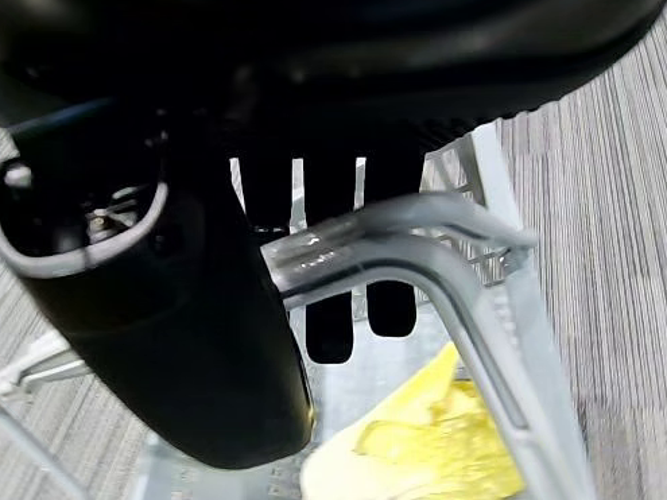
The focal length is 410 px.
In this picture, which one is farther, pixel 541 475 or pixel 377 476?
pixel 377 476

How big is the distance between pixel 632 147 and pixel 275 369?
3.071 ft

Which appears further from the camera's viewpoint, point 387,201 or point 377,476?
point 377,476

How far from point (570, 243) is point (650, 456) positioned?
33.8 centimetres

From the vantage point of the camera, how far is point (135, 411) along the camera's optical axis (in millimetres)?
60

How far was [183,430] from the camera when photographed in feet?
0.210

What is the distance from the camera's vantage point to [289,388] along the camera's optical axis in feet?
0.233

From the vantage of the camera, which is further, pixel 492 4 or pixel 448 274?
pixel 448 274

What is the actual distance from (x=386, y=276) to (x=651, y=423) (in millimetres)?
632

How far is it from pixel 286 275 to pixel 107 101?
52mm

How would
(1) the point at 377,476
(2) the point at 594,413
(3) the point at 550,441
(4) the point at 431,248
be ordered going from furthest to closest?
(2) the point at 594,413, (1) the point at 377,476, (3) the point at 550,441, (4) the point at 431,248

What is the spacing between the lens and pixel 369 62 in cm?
4.9

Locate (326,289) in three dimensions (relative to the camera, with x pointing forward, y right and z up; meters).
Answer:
(0.091, -0.002, -0.009)

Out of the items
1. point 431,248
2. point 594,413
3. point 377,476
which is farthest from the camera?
point 594,413

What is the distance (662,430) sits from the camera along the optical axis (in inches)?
20.94

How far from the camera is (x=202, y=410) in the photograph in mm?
62

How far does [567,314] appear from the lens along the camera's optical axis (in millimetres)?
657

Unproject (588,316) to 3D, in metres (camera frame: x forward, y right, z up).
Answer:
(0.646, 0.382, -0.101)

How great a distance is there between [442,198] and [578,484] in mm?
103

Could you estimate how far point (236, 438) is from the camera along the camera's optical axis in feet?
0.226

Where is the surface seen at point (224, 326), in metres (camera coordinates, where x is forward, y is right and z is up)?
(0.057, -0.016, -0.011)

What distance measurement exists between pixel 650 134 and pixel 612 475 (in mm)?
608

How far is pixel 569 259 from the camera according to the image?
0.711 meters
